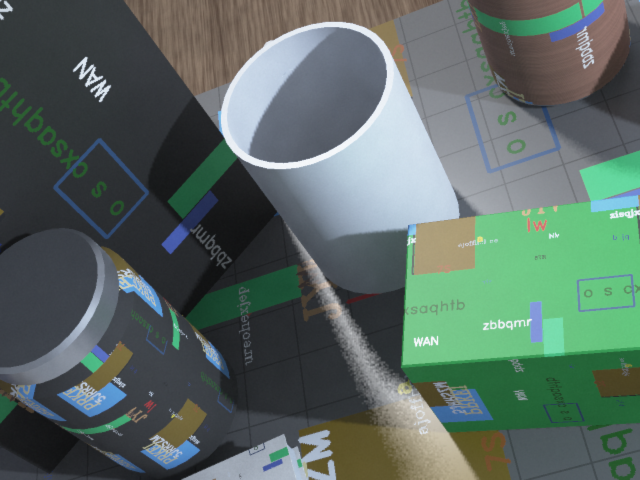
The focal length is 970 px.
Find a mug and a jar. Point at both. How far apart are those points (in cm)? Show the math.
Mug: at (352, 180), depth ≈ 41.2 cm
Jar: at (109, 356), depth ≈ 38.9 cm
Offset in the image plane ≈ 12.2 cm
Depth offset = 41.2 − 38.9 = 2.3 cm
Straight-line distance = √(offset in the image plane² + depth offset²) = √(12.2² + 2.3²) = 12.4 cm
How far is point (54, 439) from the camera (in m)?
0.493
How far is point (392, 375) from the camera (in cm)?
45.9
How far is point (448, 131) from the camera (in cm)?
52.4
